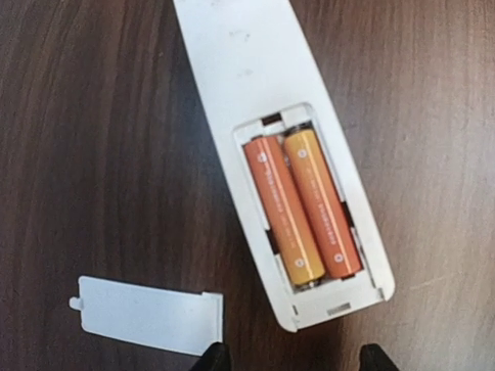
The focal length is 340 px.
For a straight-on approach to the orange battery at (278, 194), shift the end effector 0.005 m to the left and 0.044 m up.
Depth-wise, along the approach, the orange battery at (278, 194) lies in front of the fingers by 0.022 m.
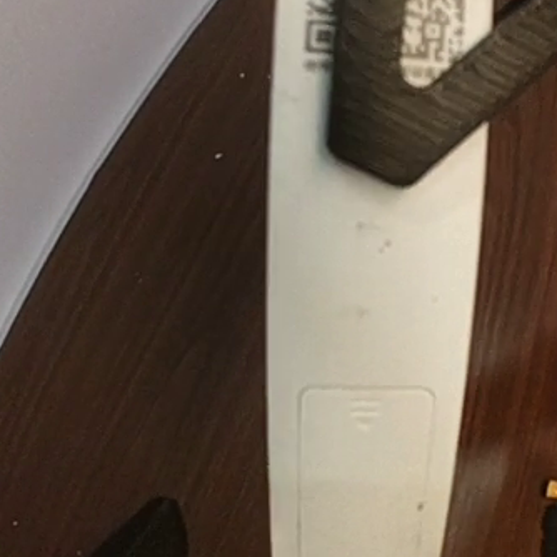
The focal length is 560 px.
For a straight-on approach to the QR code, shift the end effector 0.010 m to the right and 0.081 m up.
Depth-wise, along the approach, the QR code lies in front of the fingers by 0.024 m.
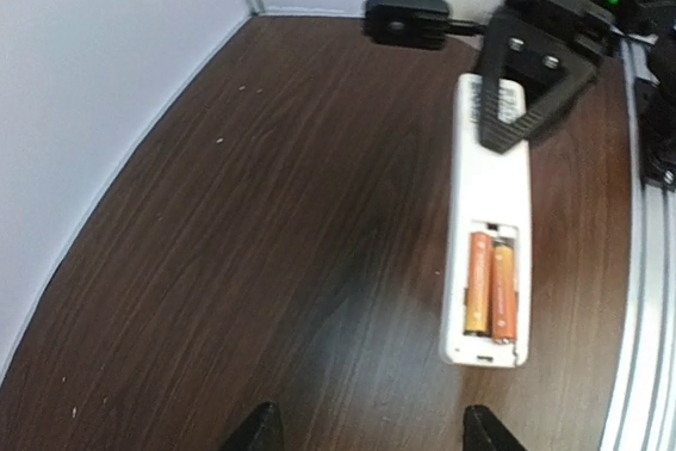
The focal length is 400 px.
For a straight-on approach to the orange battery at (481, 245), shift the end effector 0.046 m to the right and 0.007 m up.
Depth-wise, along the approach, the orange battery at (481, 245) lies in front of the fingers by 0.084 m.
